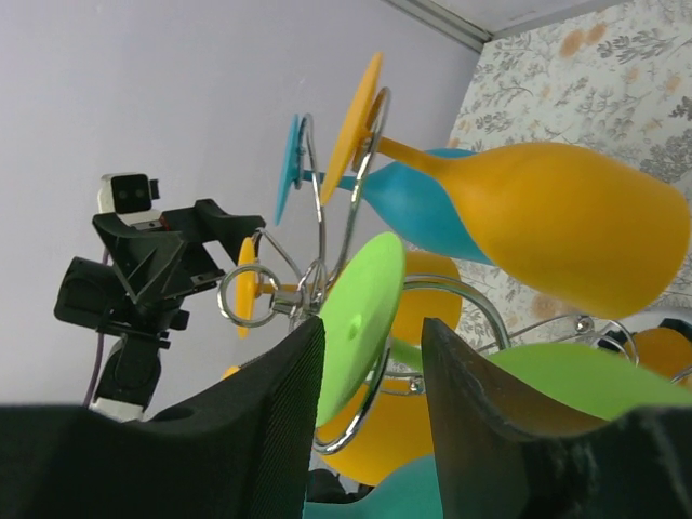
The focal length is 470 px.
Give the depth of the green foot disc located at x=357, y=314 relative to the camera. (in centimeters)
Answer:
16.6 cm.
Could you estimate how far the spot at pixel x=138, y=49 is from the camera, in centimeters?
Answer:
72.5 cm.
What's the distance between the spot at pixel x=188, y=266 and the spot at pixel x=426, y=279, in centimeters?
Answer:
29.9 cm.
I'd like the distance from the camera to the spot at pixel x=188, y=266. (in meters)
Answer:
0.498 m.
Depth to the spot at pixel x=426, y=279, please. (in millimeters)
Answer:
289 mm.
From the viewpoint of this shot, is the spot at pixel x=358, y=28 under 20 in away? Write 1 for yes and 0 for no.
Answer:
0
